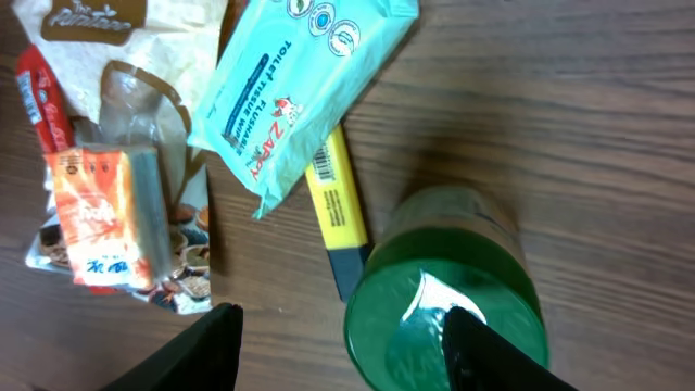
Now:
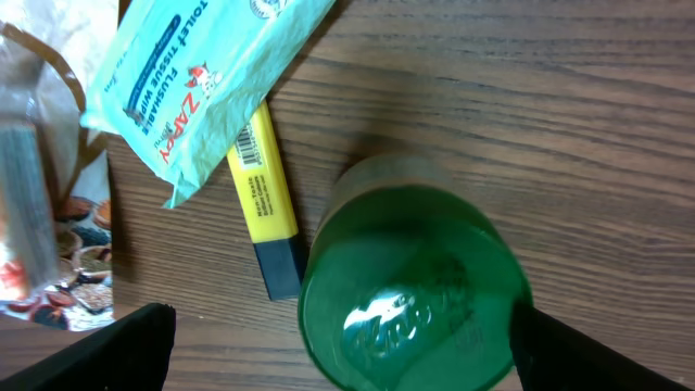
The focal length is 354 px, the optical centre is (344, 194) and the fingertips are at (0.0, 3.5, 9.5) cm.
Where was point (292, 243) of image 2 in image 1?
[361, 252]
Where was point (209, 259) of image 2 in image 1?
[288, 260]
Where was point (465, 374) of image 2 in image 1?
out of view
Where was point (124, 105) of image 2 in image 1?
[222, 131]
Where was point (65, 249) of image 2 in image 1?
[176, 247]
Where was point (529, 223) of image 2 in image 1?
[604, 242]
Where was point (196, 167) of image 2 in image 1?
[279, 184]
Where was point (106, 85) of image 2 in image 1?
[208, 112]
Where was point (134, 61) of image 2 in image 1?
[230, 93]
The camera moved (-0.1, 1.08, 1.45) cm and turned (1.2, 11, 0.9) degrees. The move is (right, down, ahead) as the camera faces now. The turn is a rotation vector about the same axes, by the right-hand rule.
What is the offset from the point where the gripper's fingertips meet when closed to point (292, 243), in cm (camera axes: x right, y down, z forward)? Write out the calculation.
Same point in image 1: (361, 252)
Lens distortion: small
With the camera's turn undone = (361, 252) rotated by (-1.2, -11, -0.9) degrees = (294, 260)
Shift in y = 260 − 243 = 17 px
Pixels from centre = 260 − 194 = 66 px
Depth = (focal length × move down − pixels from centre × move ahead) ÷ shift = (354 × 1.08 − 66 × 1.45) ÷ 17 = (382.32 − 95.7) ÷ 17 = 286.62 ÷ 17 = 16.9 cm
Right of the camera = (x − centre x) × depth ÷ focal length = (292 − 344) × 16.9 ÷ 354 = -2.5 cm
Down from the camera = (y − centre y) × depth ÷ focal length = (243 − 194) × 16.9 ÷ 354 = 2.3 cm
Offset = (right, down, depth) − fingertips = (-2.5, 2.3, 16.9) − (0.0, 3.5, 9.5) = (-2.5, -1.2, 7.4) cm
Between the fingers? no
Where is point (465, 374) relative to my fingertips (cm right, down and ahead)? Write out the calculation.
Same point in image 1: out of view, so can't triangulate
Estimated depth ≈ 8.9 cm
Right of the camera = (x − centre x) × depth ÷ focal length = (465 − 344) × 8.9 ÷ 354 = 3.0 cm
Down from the camera = (y − centre y) × depth ÷ focal length = (374 − 194) × 8.9 ÷ 354 = 4.5 cm
Offset = (right, down, depth) − fingertips = (3.0, 4.5, 8.9) − (0.0, 3.5, 9.5) = (3.0, 1.0, -0.6) cm
Between the fingers? maybe
